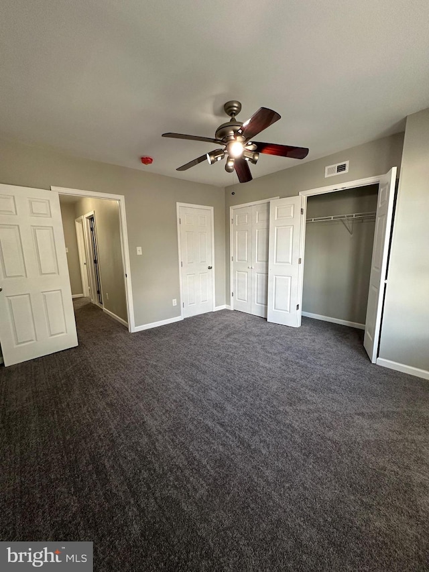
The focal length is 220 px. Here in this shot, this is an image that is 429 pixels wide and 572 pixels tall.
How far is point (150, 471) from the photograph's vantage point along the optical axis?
1422mm

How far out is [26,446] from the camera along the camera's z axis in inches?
63.7

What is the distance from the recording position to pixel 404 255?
234 cm

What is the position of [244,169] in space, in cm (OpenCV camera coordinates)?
(30, -117, 223)

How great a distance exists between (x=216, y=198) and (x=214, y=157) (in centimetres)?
265

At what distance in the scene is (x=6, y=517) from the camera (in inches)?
45.9

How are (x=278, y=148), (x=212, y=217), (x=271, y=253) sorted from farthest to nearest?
1. (x=212, y=217)
2. (x=271, y=253)
3. (x=278, y=148)

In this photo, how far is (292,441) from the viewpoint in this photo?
63.9 inches

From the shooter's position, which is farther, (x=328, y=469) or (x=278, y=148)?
(x=278, y=148)

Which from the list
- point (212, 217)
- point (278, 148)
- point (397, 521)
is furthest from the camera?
point (212, 217)

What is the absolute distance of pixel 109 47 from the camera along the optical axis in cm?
143

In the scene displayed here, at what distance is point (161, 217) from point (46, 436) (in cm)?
323

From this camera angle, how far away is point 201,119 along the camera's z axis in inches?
86.9

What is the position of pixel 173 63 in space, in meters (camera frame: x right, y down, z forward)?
(-0.29, -1.55, 1.56)

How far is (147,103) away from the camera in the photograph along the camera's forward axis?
1.95 metres

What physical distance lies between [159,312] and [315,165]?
3.43 m

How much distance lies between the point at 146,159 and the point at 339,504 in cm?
381

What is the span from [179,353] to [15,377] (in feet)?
5.95

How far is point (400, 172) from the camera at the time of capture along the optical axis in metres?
2.29

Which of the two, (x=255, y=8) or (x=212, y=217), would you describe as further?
(x=212, y=217)

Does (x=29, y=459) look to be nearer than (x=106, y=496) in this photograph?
No

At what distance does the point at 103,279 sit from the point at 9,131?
2917 mm

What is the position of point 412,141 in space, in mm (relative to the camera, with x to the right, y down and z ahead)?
(1957, -1430, 2209)
